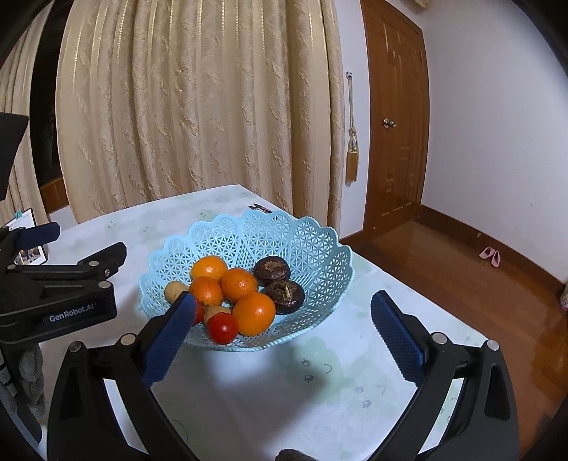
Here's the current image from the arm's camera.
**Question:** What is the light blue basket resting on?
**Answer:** The light blue basket is on the white table.

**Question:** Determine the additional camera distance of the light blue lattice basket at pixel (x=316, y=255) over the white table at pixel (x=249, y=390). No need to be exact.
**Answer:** about 0.12 m

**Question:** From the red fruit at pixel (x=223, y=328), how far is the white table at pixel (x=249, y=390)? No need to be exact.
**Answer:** about 0.06 m

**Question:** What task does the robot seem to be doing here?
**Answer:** Handling fruit in a basket

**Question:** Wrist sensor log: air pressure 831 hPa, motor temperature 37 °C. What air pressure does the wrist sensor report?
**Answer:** The wrist sensor reports an air pressure of 831 hPa.

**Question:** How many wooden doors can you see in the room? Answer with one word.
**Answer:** One

